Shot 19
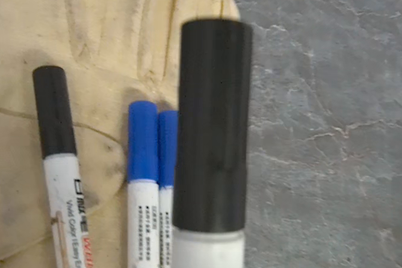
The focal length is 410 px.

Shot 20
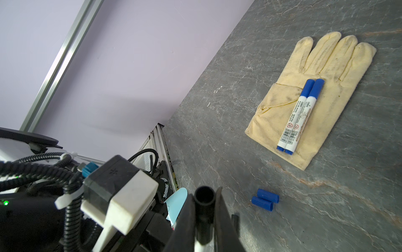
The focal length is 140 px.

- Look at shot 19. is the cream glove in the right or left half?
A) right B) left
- B) left
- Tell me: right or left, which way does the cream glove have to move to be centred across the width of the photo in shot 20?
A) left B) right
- A) left
